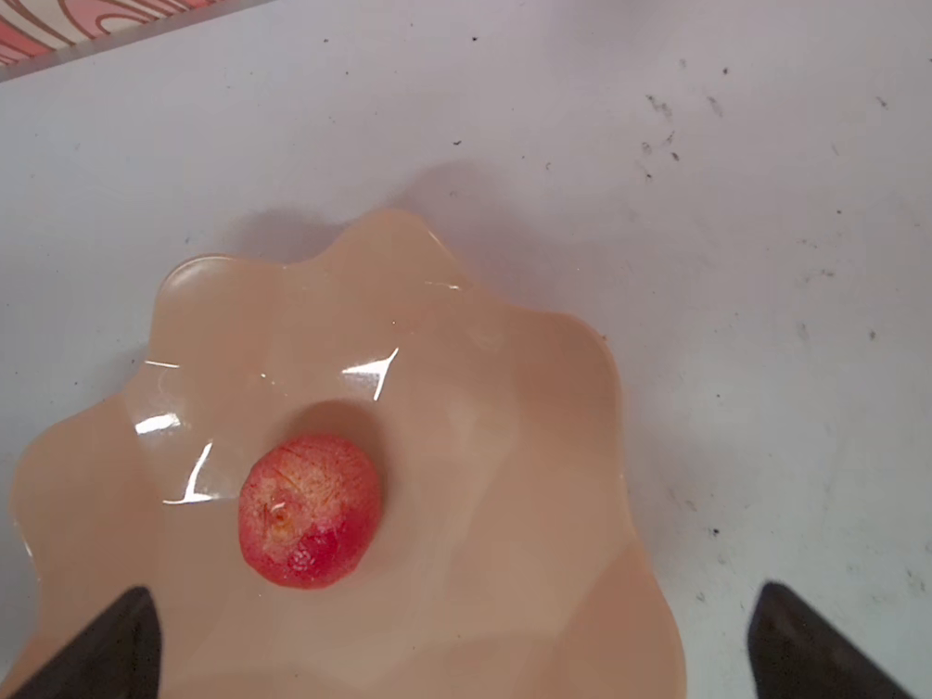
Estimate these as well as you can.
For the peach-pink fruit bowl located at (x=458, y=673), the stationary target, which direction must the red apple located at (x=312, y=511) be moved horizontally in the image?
right

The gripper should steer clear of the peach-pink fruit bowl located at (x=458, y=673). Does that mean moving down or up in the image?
up

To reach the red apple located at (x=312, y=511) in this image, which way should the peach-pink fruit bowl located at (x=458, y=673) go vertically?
up

